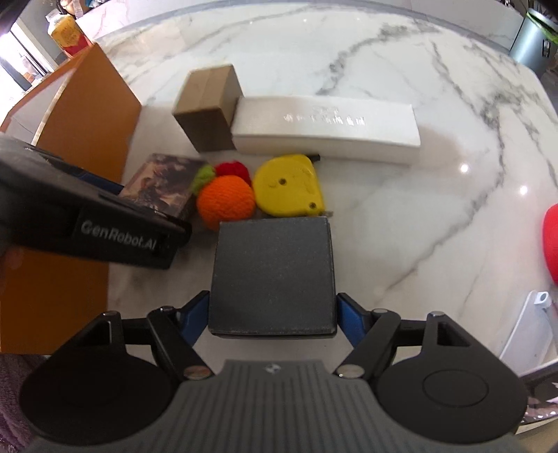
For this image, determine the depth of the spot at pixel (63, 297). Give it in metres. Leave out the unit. 0.150
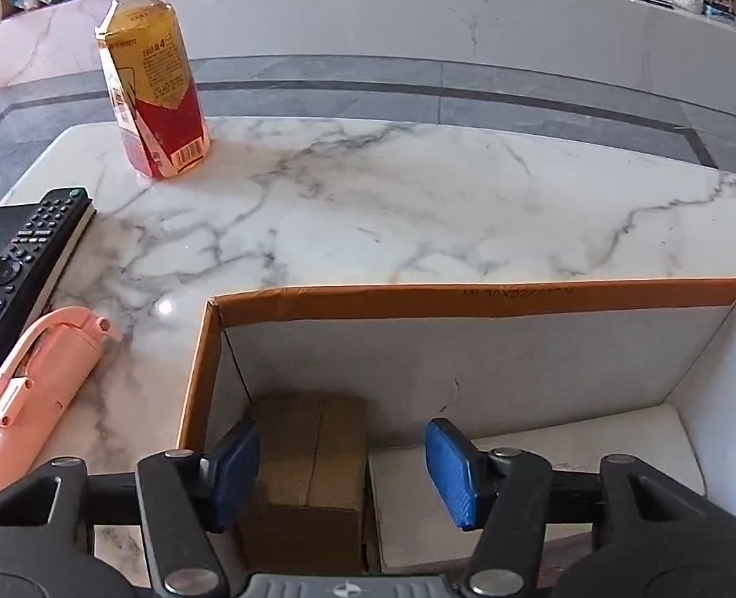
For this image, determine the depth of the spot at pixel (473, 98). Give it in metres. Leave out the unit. 1.349
